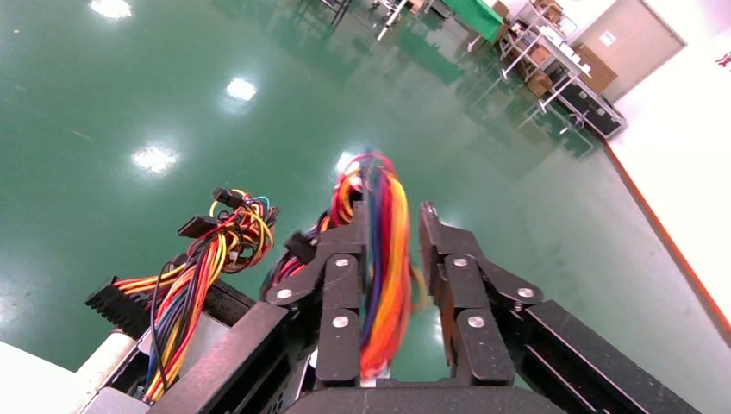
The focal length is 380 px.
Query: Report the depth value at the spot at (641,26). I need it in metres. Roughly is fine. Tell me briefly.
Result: I'd say 5.0 m.
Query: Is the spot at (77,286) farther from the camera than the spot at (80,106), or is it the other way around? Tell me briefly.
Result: Probably the spot at (80,106).
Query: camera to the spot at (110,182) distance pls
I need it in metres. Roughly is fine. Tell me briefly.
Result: Close to 1.3 m.
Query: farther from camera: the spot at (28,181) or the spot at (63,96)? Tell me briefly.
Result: My answer is the spot at (63,96).
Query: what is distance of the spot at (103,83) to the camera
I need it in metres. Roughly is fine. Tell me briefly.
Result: Close to 1.5 m.
